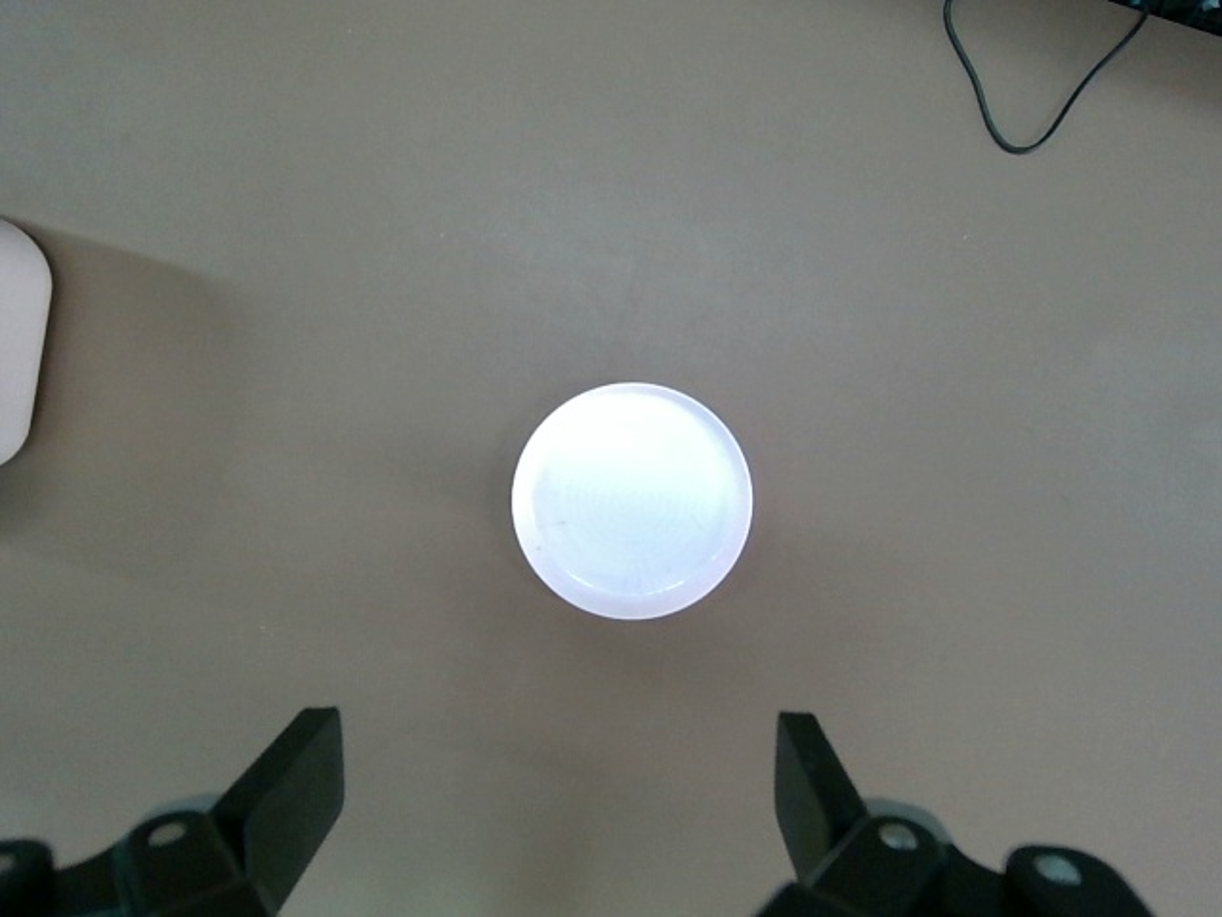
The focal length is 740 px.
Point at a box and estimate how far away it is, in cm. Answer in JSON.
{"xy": [16, 363], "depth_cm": 55.0}
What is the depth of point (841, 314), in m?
0.572
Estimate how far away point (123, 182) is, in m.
0.569
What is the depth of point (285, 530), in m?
0.599
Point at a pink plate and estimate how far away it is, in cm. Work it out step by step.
Location: (632, 497)
Opposite edges: (547, 416), (716, 585)
Apparent size = sqrt((716 - 547)^2 + (585 - 416)^2) = 239 px
Physical size ≈ 18.7 cm
Distance from the camera = focal length * physical size / apparent size = 740 * 18.7 / 239 = 57.9 cm
